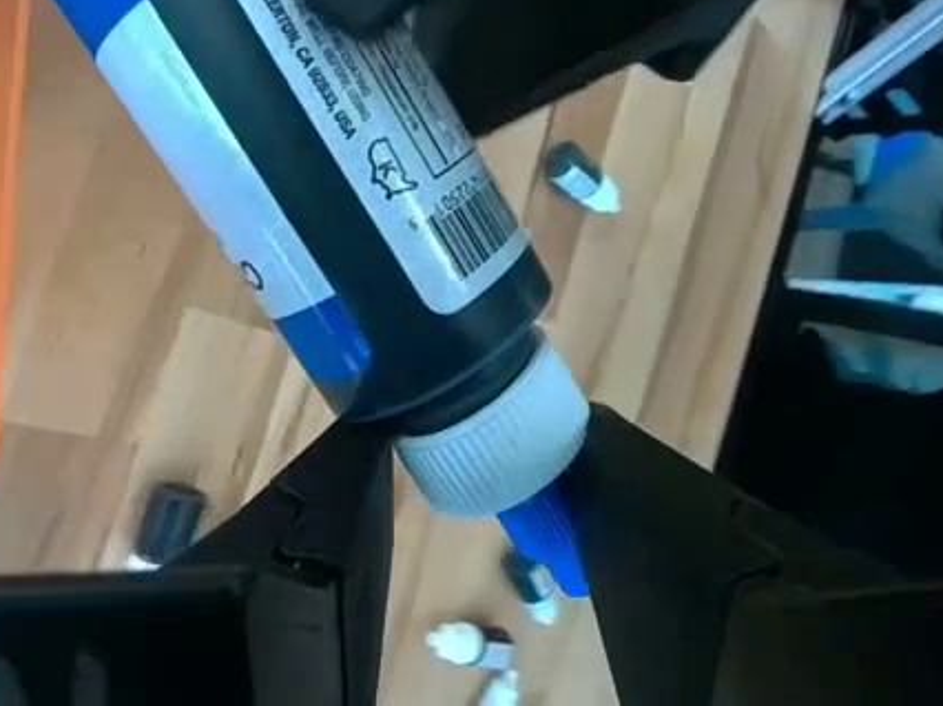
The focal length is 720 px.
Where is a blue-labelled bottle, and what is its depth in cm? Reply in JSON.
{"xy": [299, 120], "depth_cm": 7.5}
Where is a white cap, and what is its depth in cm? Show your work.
Pixel: (481, 465)
Edge pixels: (426, 495), (578, 388)
Apparent size = sqrt((578 - 426)**2 + (495 - 388)**2) = 186 px
True size ~ 2.4 cm
Depth = focal length * true size / apparent size = 720 * 2.4 / 186 = 9.3 cm
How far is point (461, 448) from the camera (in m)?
0.087
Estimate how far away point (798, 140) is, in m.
0.486
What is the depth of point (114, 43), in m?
0.076
